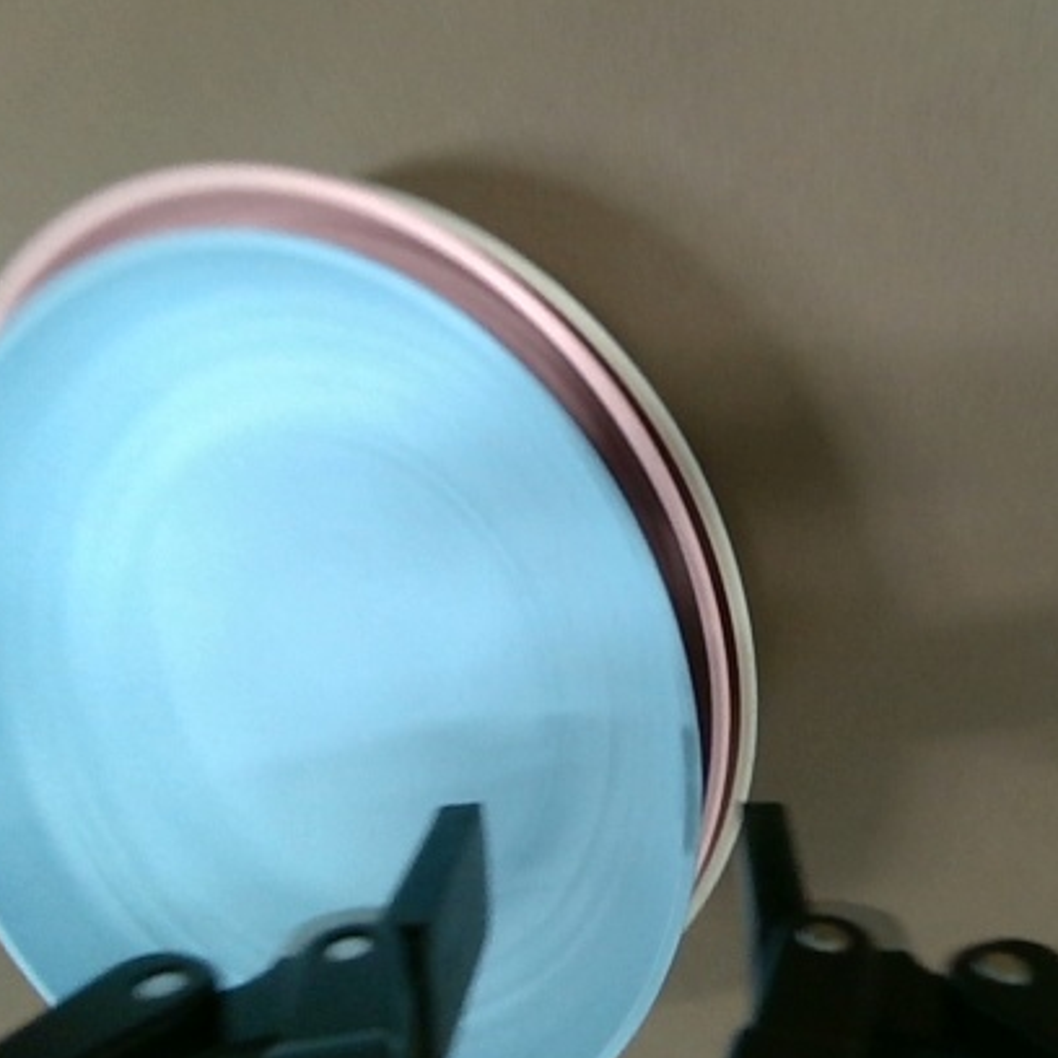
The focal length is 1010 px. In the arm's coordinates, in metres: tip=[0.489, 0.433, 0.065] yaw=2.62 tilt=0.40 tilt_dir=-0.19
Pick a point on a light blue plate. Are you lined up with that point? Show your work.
Light blue plate: at (273, 576)
Spot straight below the gripper: (663, 786)
Gap right in the picture ≈ -0.088 m
Gap up in the picture ≈ 0.031 m
Picture right, in the arm's axes = (cos(yaw), sin(yaw)) = (cos(2.62), sin(2.62)) = (-0.867, 0.498)
Picture up, in the arm's axes = (-sin(yaw), cos(yaw)) = (-0.498, -0.867)
Move = gap right · picture right + gap up · picture up = -0.088 · (-0.867, 0.498) + 0.031 · (-0.498, -0.867) = (0.061, -0.071) m
Goal = tip + move = (0.489, 0.433) + (0.061, -0.071) = (0.550, 0.362) m
Distance to move = √(0.061² + (-0.071)²) = 0.094 m
Lined up (within 0.02 m)? 0.094 ≥ 0.02, so no
